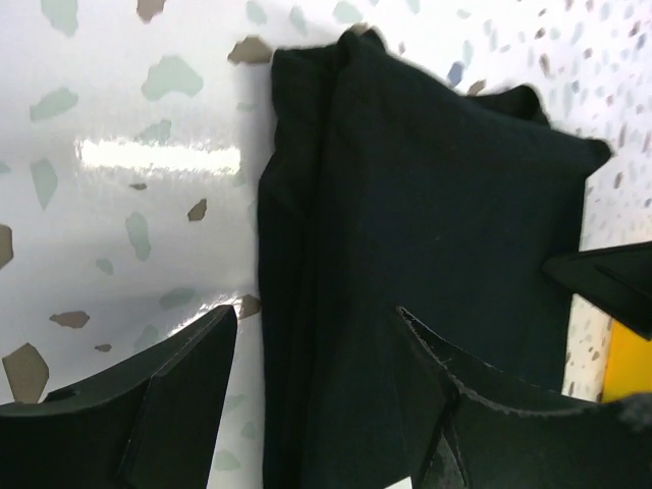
Operator: I want to know how far pixel <333, 283> is from the camera. Answer in inches.
Robot: approx. 6.8 inches
Operator: Along the viewing direction, how far away is pixel <206, 359> in inches?
Robot: approx. 4.4 inches
Operator: How far off is pixel <241, 316> from whoever took this picture in inches?
Robot: approx. 6.9 inches
Operator: whether pixel <559, 377> is farther from the viewer than pixel <175, 282>
Robot: yep
Operator: How far off is pixel <284, 177> from pixel <241, 316> in inches?
Robot: approx. 2.5 inches
Operator: In the actual world, pixel <206, 359> is how far from pixel <183, 74> in inches?
Robot: approx. 4.0 inches
Operator: What's the z-distance of pixel <183, 74> from the camera in inches?
Robot: approx. 5.7 inches
